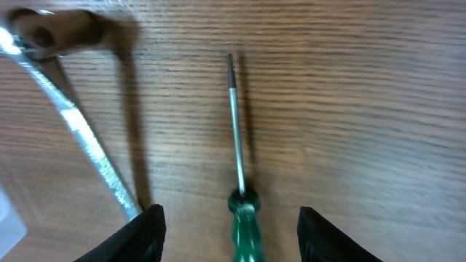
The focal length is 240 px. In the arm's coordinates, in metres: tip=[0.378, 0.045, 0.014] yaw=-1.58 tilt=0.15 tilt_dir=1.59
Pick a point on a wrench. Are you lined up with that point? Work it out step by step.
Wrench: pixel (80, 131)
Going straight down, the gripper lands at: (237, 182)
Error right in the picture ≈ -0.065 m
Error up in the picture ≈ 0.029 m
Picture right, in the arm's axes = (cos(yaw), sin(yaw)) = (cos(-1.58), sin(-1.58)) = (-0.009, -1.000)
Picture up, in the arm's axes = (-sin(yaw), cos(yaw)) = (1.000, -0.009)
Move = error right × picture right + error up × picture up = -0.065 × (-0.009, -1.000) + 0.029 × (1.000, -0.009) = (0.030, 0.065) m
New position = tip + move = (0.378, 0.045) + (0.030, 0.065) = (0.408, 0.110) m
Distance to move = √(0.030² + 0.065²) = 0.072 m
Lined up (within 0.02 m)? 0.072 ≥ 0.02, so no
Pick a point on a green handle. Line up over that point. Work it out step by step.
Green handle: pixel (244, 225)
Going straight down, the gripper lands at: (237, 182)
Error right in the picture ≈ 0.005 m
Error up in the picture ≈ -0.021 m
Picture right, in the arm's axes = (cos(yaw), sin(yaw)) = (cos(-1.58), sin(-1.58)) = (-0.009, -1.000)
Picture up, in the arm's axes = (-sin(yaw), cos(yaw)) = (1.000, -0.009)
Move = error right × picture right + error up × picture up = 0.005 × (-0.009, -1.000) + (-0.021) × (1.000, -0.009) = (-0.021, -0.005) m
New position = tip + move = (0.378, 0.045) + (-0.021, -0.005) = (0.357, 0.040) m
Distance to move = √((-0.021)² + (-0.005)²) = 0.022 m
Lined up before moving (within 0.02 m)? 0.022 ≥ 0.02, so no
